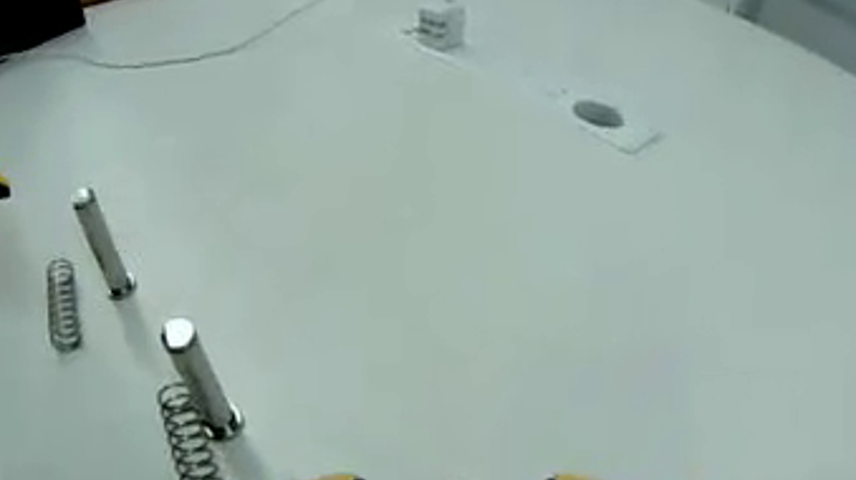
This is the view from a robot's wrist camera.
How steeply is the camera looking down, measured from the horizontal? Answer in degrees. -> 42 deg.
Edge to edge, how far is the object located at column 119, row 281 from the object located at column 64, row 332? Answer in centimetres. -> 2 cm.
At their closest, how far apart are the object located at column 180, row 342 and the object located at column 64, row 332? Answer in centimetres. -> 8 cm.
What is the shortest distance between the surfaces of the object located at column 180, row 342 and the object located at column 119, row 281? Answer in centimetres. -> 9 cm.
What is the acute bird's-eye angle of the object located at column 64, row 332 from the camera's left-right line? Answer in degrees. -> 58 deg.
